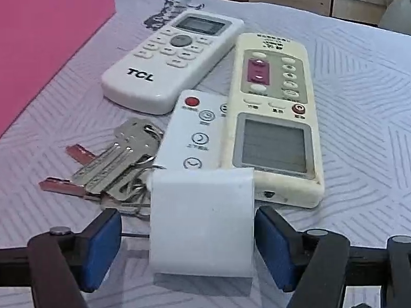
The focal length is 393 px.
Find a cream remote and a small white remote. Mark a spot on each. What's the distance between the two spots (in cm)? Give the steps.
Cream remote: at (274, 117), depth ≈ 20.9 cm
Small white remote: at (195, 138), depth ≈ 22.0 cm
Offset in the image plane ≈ 4.4 cm
Depth offset = 22.0 - 20.9 = 1.1 cm
Straight-line distance = √(offset in the image plane² + depth offset²) = √(4.4² + 1.1²) = 4.5 cm
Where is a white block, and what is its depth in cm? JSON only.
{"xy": [201, 226], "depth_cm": 13.0}
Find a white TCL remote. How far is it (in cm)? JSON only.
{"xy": [174, 59], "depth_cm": 26.5}
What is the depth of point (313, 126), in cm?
20.5
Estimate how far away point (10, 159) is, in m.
0.22
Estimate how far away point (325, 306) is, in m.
0.06
